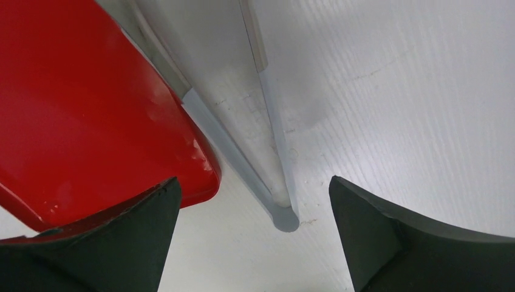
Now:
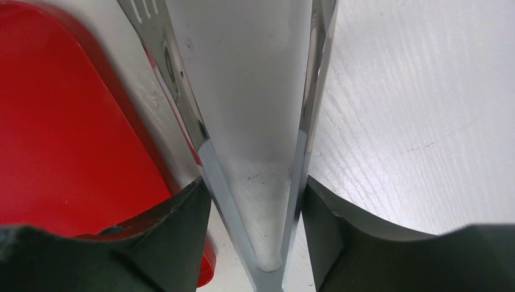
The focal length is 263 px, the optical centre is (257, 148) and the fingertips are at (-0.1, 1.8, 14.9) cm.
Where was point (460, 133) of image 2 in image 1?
[400, 61]
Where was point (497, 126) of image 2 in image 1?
[431, 54]
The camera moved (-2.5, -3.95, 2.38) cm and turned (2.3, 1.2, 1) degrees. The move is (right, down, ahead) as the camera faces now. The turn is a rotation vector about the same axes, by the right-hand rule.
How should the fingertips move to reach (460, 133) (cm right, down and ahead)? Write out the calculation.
Same point in image 1: (400, 61)
Lens distortion: small
Corrected for the turn = (400, 61) rotated by (-2.3, -1.2, -1) degrees = (390, 71)
Parallax in x = 390 − 460 = -70 px
Pixels from centre = 390 − 257 = 133 px
Depth = (focal length × move right − pixels from centre × move ahead) ÷ parallax = (263 × (-2.5) − 133 × 2.38) ÷ (-70) = (-657.5 − 316.54) ÷ (-70) = -974.04 ÷ (-70) = 13.9 cm
Right of the camera = (x − centre x) × depth ÷ focal length = (460 − 257) × 13.9 ÷ 263 = 10.7 cm
Down from the camera = (y − centre y) × depth ÷ focal length = (133 − 148) × 13.9 ÷ 263 = -0.8 cm
From the fingertips = (right, down, depth) − fingertips = (10.7, -0.8, 13.9) − (-0.1, 1.8, 14.9) = (10.8, -2.6, -1.0) cm
Between the fingers? no
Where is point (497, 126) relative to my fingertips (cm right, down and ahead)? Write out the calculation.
Same point in image 1: (431, 54)
Lens distortion: small
Corrected for the turn = (431, 54) rotated by (-2.3, -1.2, -1) degrees = (419, 64)
Parallax in x = 419 − 497 = -78 px
Pixels from centre = 419 − 257 = 162 px
Depth = (focal length × move right − pixels from centre × move ahead) ÷ parallax = (263 × (-2.5) − 162 × 2.38) ÷ (-78) = (-657.5 − 385.56) ÷ (-78) = -1043.06 ÷ (-78) = 13.4 cm
Right of the camera = (x − centre x) × depth ÷ focal length = (497 − 257) × 13.4 ÷ 263 = 12.2 cm
Down from the camera = (y − centre y) × depth ÷ focal length = (126 − 148) × 13.4 ÷ 263 = -1.1 cm
From the fingertips = (right, down, depth) − fingertips = (12.2, -1.1, 13.4) − (-0.1, 1.8, 14.9) = (12.3, -2.9, -1.5) cm
Between the fingers? no
